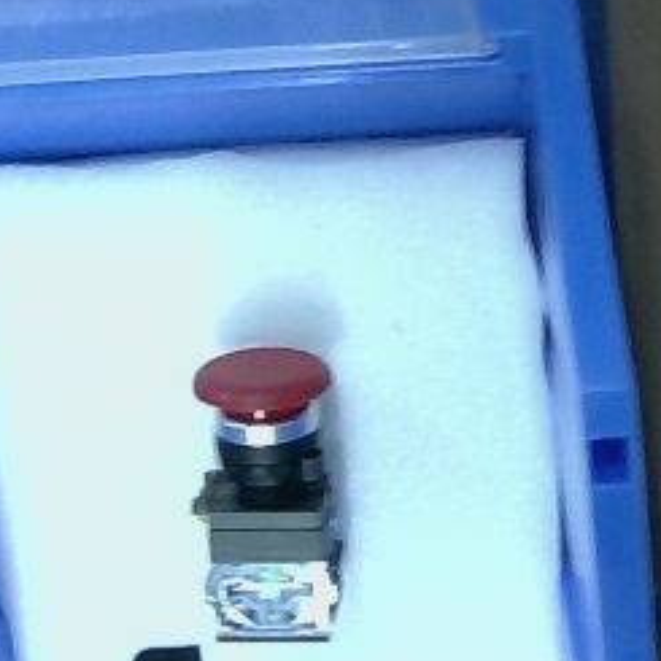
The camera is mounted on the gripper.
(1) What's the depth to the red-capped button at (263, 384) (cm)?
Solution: 34.7 centimeters
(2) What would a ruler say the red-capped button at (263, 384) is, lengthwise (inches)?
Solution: 1.4 inches
